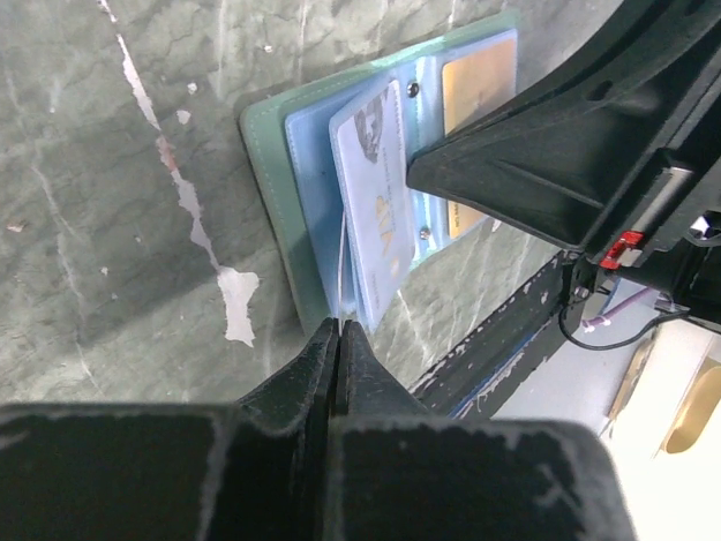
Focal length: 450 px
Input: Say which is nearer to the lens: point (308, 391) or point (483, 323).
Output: Point (308, 391)
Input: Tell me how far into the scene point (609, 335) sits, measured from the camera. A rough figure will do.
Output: Around 23 in
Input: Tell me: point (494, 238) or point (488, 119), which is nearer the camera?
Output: Point (488, 119)
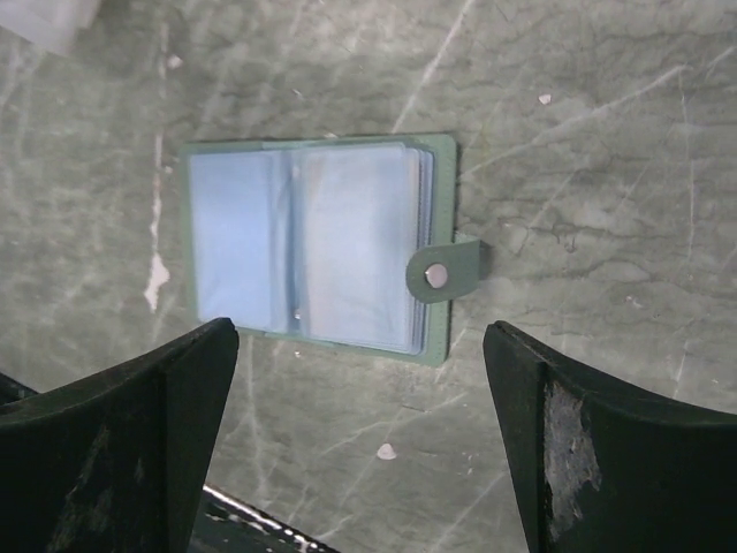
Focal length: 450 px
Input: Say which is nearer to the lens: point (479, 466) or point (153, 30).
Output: Point (479, 466)
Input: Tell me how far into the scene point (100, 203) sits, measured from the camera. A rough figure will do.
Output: Around 12 in
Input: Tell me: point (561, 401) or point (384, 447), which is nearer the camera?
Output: Point (561, 401)
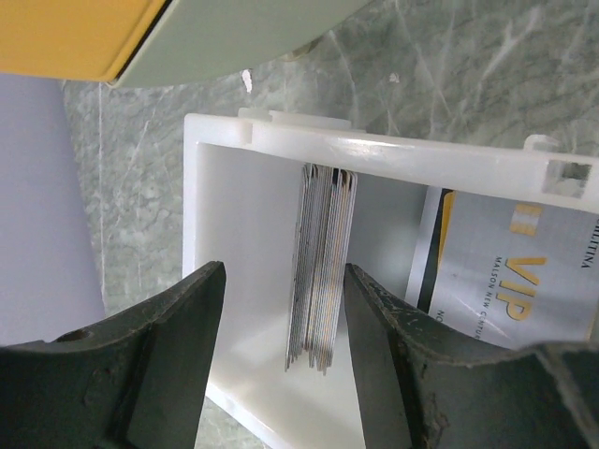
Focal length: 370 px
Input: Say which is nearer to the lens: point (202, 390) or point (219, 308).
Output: Point (202, 390)
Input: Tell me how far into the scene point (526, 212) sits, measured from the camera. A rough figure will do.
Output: Around 5 in
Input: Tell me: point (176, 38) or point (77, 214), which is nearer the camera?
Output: Point (176, 38)
